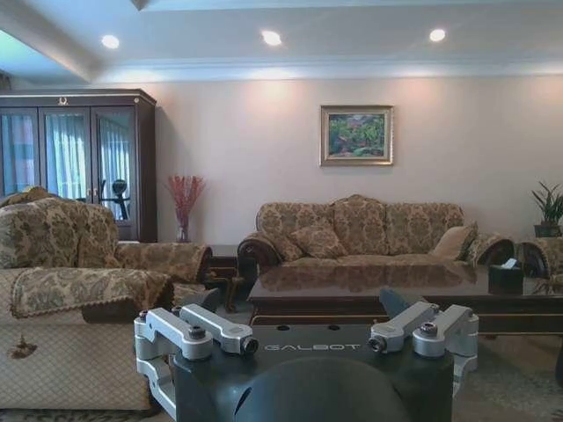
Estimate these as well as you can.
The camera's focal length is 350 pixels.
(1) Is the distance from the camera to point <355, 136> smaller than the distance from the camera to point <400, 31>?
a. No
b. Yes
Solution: a. No
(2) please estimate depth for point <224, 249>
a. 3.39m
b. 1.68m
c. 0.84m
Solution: a. 3.39m
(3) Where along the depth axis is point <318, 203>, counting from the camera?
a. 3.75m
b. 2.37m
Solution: a. 3.75m
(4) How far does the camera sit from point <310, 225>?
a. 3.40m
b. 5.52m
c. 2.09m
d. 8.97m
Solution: a. 3.40m
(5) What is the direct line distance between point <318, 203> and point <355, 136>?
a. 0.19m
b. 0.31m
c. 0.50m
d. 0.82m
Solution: d. 0.82m
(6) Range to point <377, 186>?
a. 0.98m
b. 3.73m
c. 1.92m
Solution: b. 3.73m
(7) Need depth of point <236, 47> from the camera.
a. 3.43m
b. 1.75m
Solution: a. 3.43m
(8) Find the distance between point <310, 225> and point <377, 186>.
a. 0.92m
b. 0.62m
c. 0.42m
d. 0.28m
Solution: a. 0.92m
